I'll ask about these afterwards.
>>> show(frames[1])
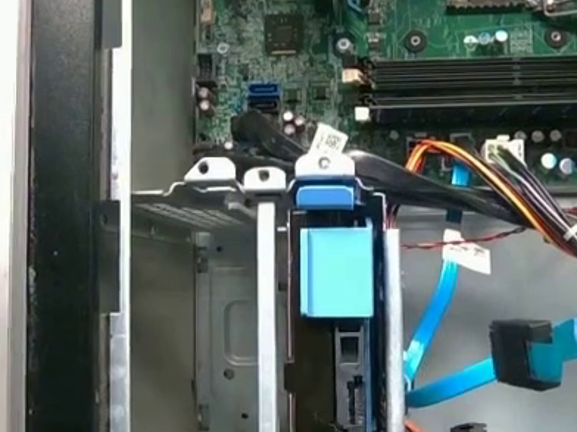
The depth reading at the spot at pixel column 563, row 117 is 0.294 meters.
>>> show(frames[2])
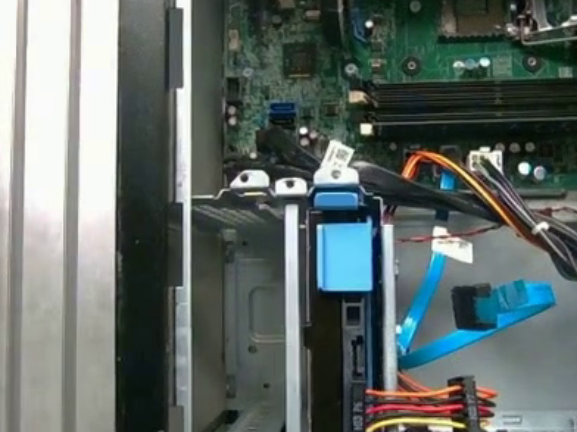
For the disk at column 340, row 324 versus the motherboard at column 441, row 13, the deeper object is the motherboard.
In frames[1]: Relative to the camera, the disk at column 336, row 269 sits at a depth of 0.170 meters.
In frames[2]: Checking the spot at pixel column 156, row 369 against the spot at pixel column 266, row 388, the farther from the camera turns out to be the spot at pixel column 266, row 388.
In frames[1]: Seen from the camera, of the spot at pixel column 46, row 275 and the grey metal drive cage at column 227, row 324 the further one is the grey metal drive cage at column 227, row 324.
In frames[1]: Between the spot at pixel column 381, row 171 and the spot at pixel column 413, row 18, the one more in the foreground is the spot at pixel column 381, row 171.
